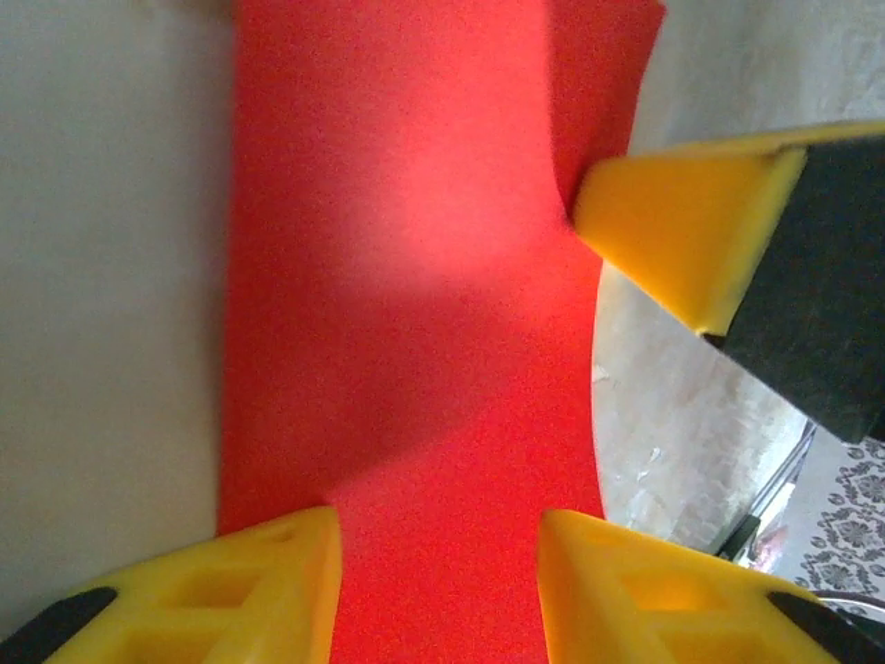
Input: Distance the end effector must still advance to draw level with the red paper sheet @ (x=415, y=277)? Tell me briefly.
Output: Something like 0.6 inches.
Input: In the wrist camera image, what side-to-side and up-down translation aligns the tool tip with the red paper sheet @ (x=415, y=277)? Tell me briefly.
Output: 0.2 inches to the left and 1.6 inches up, roughly.
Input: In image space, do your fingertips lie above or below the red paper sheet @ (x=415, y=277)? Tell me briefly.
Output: In the photo, the fingertips are below the red paper sheet @ (x=415, y=277).
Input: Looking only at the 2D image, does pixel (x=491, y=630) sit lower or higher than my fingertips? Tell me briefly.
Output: Pixel (x=491, y=630) is lower in the 2D image.
